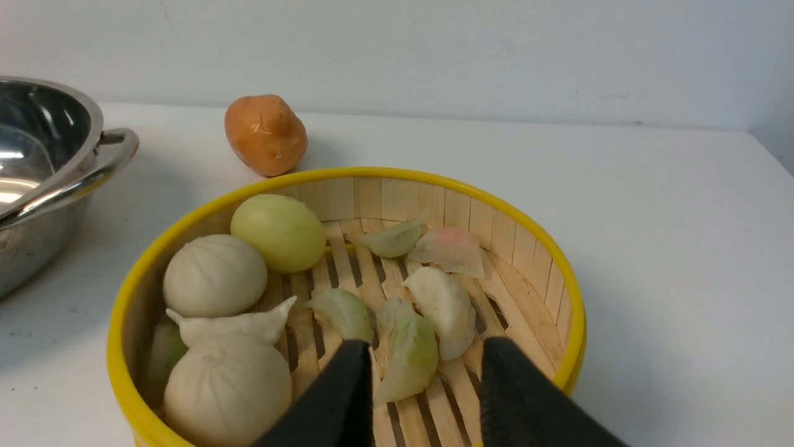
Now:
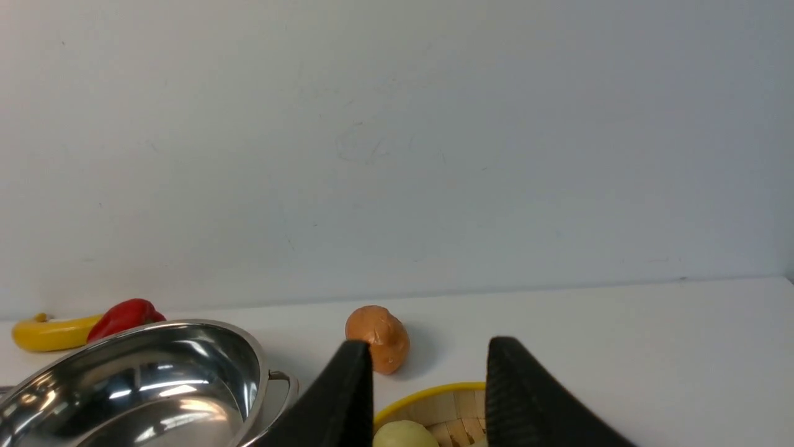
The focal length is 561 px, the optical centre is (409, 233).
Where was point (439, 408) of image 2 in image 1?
[333, 200]
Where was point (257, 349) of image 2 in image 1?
[93, 111]
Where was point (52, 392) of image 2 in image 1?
out of view
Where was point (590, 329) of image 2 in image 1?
[529, 159]
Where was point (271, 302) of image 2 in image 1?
[139, 97]
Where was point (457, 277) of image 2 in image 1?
[379, 91]
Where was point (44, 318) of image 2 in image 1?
out of view
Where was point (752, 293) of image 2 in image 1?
[714, 144]
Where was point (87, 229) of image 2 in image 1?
out of view
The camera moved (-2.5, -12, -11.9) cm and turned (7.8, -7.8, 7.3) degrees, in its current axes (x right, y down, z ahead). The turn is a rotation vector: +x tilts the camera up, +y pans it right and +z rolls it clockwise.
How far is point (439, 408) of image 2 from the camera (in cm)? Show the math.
Match in image 1: (333, 200)
Lens distortion: small
With the camera's turn undone = (333, 200) rotated by (-7.8, 7.8, -7.3) degrees = (411, 281)
Shift in y = 281 - 408 = -127 px
Pixels from centre = 281 - 233 = 48 px
Depth = (focal length × move down - pixels from centre × move ahead) / shift = (561 × (-12) - 48 × (-11.9)) / (-127) = (-6732 - (-571.2)) / (-127) = -6160.8 / (-127) = 48.5 cm
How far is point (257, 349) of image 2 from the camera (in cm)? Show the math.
Match in image 1: (93, 111)
Lens distortion: small
With the camera's turn undone = (93, 111) rotated by (-7.8, 7.8, -7.3) degrees = (184, 227)
Shift in y = 227 - 349 = -122 px
Pixels from centre = 227 - 233 = -6 px
Depth = (focal length × move down - pixels from centre × move ahead) / shift = (561 × (-12) - (-6) × (-11.9)) / (-122) = (-6732 - 71.4) / (-122) = -6803.4 / (-122) = 55.8 cm
